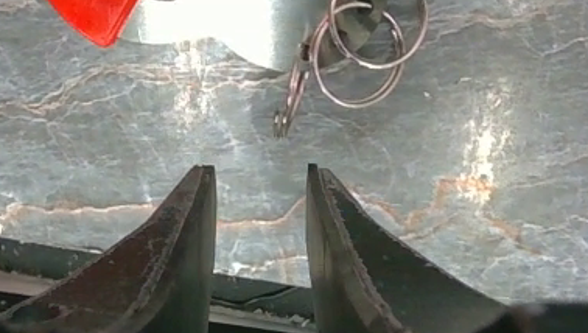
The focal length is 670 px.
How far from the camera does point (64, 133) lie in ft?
0.592

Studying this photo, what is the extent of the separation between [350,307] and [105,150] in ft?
0.388

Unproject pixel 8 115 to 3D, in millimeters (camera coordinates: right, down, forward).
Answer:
(-78, -14, 180)

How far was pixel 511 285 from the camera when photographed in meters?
0.185

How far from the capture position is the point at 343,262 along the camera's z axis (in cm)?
9.6

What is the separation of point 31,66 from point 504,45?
119 mm

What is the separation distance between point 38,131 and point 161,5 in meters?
0.053

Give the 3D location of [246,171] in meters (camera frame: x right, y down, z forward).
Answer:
(-0.013, 0.001, 0.179)

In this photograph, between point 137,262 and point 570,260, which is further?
point 570,260

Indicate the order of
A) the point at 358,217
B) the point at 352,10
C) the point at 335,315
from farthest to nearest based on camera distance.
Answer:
the point at 352,10
the point at 358,217
the point at 335,315

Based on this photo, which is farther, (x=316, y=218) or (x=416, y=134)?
(x=416, y=134)

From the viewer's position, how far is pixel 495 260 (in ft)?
0.598

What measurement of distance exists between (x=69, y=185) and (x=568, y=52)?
0.442 feet

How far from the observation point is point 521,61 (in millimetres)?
156

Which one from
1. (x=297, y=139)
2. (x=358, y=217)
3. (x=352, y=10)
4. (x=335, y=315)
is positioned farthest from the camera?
(x=297, y=139)

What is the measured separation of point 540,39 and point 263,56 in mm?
64

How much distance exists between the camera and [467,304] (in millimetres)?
79

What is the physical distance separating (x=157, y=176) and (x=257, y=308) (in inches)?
2.10

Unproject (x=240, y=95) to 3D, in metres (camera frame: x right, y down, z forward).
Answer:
(-0.014, -0.018, 0.169)

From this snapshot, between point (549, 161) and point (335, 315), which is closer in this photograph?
point (335, 315)

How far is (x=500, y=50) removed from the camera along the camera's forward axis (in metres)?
0.155

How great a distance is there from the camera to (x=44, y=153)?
184mm

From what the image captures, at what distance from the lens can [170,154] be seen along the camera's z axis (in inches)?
7.06
